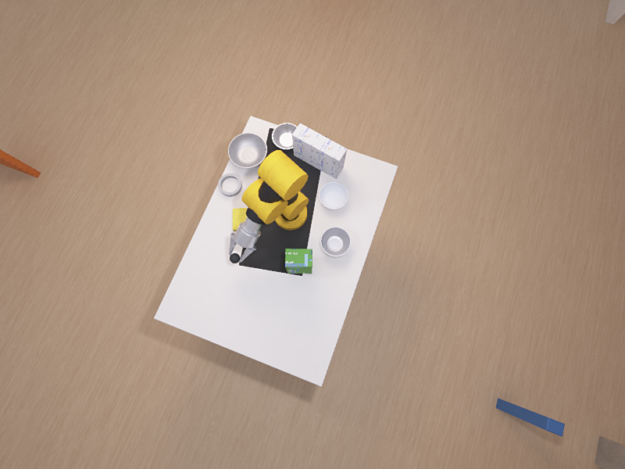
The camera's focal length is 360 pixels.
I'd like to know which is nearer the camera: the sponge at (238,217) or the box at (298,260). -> box
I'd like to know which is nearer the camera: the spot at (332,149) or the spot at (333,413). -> spot at (332,149)
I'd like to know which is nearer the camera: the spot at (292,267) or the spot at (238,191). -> spot at (292,267)
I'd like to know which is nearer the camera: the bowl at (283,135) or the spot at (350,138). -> bowl at (283,135)
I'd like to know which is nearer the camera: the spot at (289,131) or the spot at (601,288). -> spot at (289,131)
